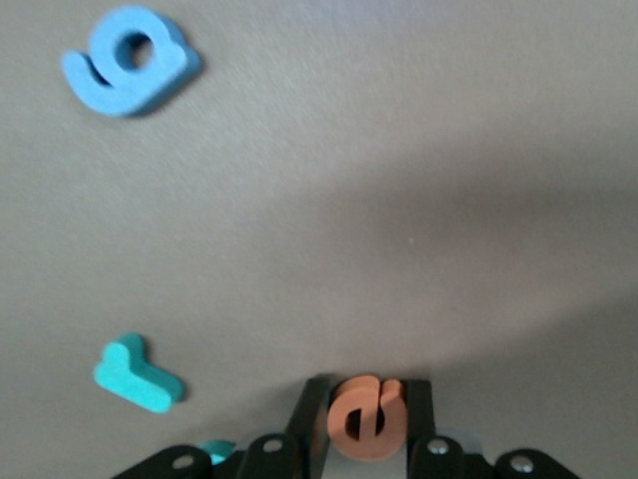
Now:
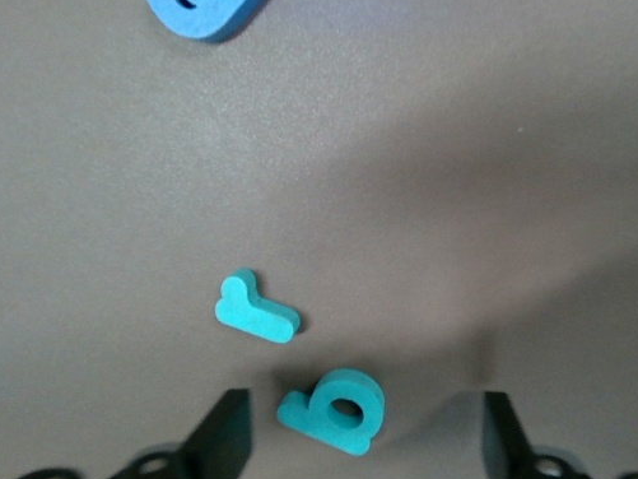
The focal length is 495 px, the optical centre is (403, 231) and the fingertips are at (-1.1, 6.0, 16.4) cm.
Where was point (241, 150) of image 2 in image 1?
[142, 220]
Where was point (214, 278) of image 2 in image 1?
[99, 341]
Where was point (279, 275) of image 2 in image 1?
[169, 342]
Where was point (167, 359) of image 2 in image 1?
[37, 415]
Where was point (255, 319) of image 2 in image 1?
[133, 385]
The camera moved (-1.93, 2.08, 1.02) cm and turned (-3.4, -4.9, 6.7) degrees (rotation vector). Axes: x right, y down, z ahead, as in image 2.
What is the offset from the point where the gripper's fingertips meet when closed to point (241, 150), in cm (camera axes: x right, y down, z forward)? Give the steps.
Same point in image 1: (142, 220)
Lens distortion: small
With the camera's turn undone = (142, 220) rotated by (3.4, 4.9, -6.7) degrees = (192, 219)
Shift in y = 219 − 150 = 69 px
Pixels from centre = 219 − 231 = -12 px
Depth = (focal length × move down − pixels from centre × move ahead) / shift = (495 × 2.08 − (-12) × 1.02) / 69 = (1029.6 − (-12.24)) / 69 = 1041.84 / 69 = 15.1 cm
Right of the camera = (x − centre x) × depth / focal length = (241 − 403) × 15.1 / 495 = -4.9 cm
Down from the camera = (y − centre y) × depth / focal length = (150 − 231) × 15.1 / 495 = -2.5 cm
From the fingertips = (right, down, depth) − fingertips = (-4.9, -2.5, 15.1) − (-1.1, 6.0, 16.4) = (-3.8, -8.5, -1.3) cm
Between the fingers? no
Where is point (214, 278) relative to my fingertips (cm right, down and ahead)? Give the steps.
Same point in image 1: (99, 341)
Lens distortion: small
With the camera's turn undone = (99, 341) rotated by (3.4, 4.9, -6.7) degrees = (170, 337)
Shift in y = 337 − 278 = 59 px
Pixels from centre = 337 − 231 = 106 px
Depth = (focal length × move down − pixels from centre × move ahead) / shift = (495 × 2.08 − 106 × 1.02) / 59 = (1029.6 − 108.12) / 59 = 921.48 / 59 = 15.6 cm
Right of the camera = (x − centre x) × depth / focal length = (214 − 403) × 15.6 / 495 = -6.0 cm
Down from the camera = (y − centre y) × depth / focal length = (278 − 231) × 15.6 / 495 = 1.5 cm
From the fingertips = (right, down, depth) − fingertips = (-6.0, 1.5, 15.6) − (-1.1, 6.0, 16.4) = (-4.9, -4.5, -0.8) cm
Between the fingers? no
